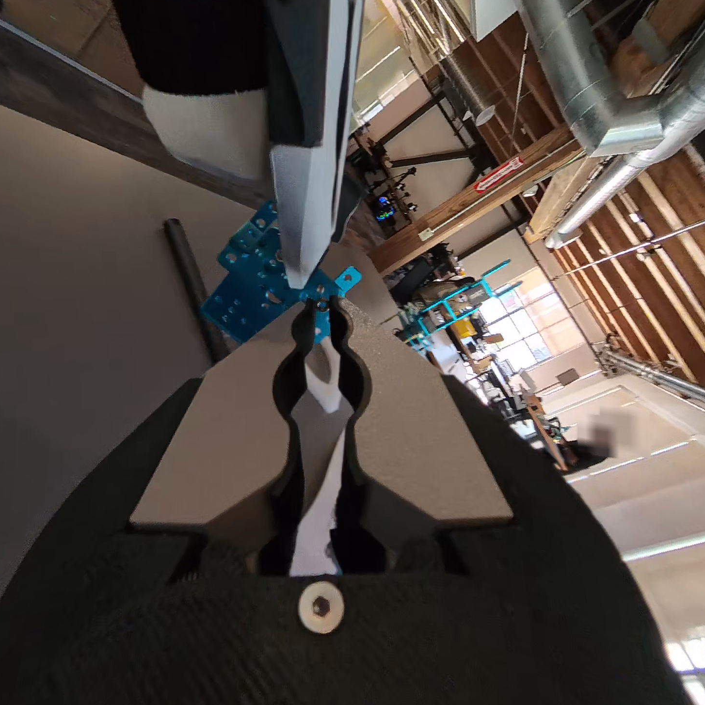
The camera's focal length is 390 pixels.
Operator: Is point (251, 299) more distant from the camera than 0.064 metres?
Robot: Yes
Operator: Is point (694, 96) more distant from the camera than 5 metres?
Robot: No
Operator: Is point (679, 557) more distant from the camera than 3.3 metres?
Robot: Yes
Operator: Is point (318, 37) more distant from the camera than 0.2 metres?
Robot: No
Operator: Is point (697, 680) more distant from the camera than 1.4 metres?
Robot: Yes
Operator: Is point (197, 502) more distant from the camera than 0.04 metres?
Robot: Yes
